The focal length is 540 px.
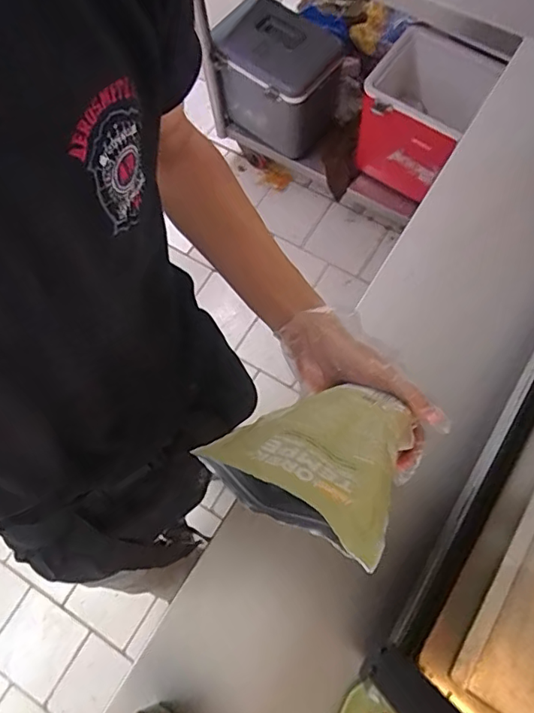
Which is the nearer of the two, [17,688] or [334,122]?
[17,688]

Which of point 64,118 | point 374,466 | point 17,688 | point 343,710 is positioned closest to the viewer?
point 64,118

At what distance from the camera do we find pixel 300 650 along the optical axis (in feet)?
2.57

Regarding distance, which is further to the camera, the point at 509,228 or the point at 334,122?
the point at 334,122

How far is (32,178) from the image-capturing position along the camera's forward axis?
9.32 inches

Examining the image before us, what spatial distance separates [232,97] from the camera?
1.63 m

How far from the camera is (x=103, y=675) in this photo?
137.6cm

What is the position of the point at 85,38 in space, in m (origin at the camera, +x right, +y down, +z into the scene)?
(-0.085, -0.148, 0.249)

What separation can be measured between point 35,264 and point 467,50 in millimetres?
1411

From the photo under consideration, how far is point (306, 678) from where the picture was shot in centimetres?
76.4

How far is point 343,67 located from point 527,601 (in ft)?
5.17

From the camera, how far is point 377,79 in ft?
4.57

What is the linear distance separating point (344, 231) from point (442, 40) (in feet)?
1.97

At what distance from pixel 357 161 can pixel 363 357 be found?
4.251 feet

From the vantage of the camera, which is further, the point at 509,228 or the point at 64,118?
the point at 509,228

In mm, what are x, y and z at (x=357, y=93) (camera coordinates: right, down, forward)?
(277, -806, 1639)

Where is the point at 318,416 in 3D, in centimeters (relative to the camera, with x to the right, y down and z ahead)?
(4.0, 4.6, 40.9)

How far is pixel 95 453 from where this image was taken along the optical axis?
40.7 centimetres

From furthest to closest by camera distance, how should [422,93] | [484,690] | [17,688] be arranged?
[422,93] > [17,688] > [484,690]

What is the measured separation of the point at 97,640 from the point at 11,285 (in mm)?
1424

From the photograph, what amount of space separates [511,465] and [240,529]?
454 millimetres

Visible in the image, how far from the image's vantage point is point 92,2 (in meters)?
0.24

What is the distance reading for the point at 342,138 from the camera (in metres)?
1.66
